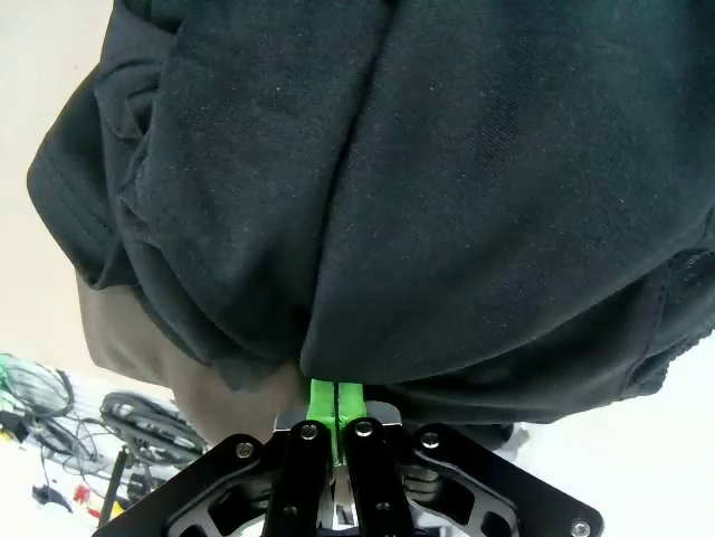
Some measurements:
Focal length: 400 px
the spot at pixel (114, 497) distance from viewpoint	652 millimetres.
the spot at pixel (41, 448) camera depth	817 millimetres.
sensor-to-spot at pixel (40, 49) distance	225 millimetres.
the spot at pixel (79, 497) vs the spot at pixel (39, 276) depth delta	481 millimetres.
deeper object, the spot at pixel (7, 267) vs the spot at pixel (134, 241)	The spot at pixel (7, 267).
